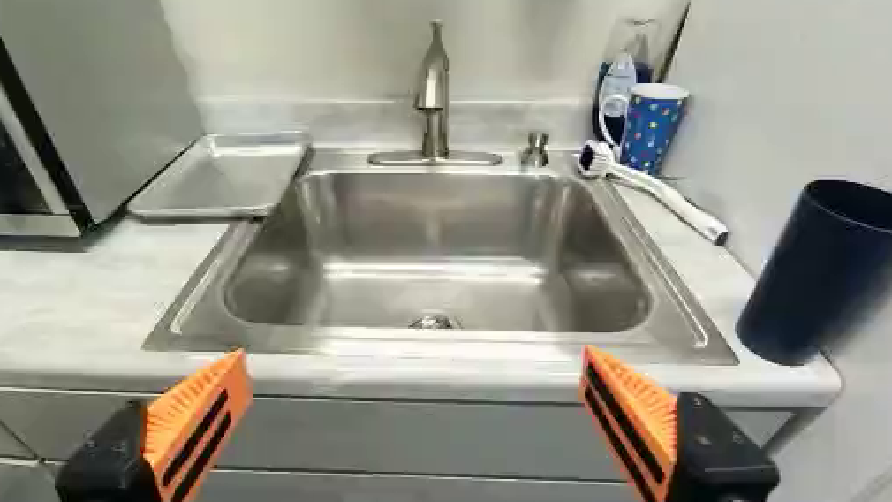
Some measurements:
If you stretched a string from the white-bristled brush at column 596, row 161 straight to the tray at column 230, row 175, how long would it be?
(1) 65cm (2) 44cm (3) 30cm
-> 1
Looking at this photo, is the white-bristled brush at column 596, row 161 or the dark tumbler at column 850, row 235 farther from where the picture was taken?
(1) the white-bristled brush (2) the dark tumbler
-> 1
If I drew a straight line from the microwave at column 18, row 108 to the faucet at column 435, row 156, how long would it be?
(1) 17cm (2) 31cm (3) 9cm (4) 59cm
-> 4
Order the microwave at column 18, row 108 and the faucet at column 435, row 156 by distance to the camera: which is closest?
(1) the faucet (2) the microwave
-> 2
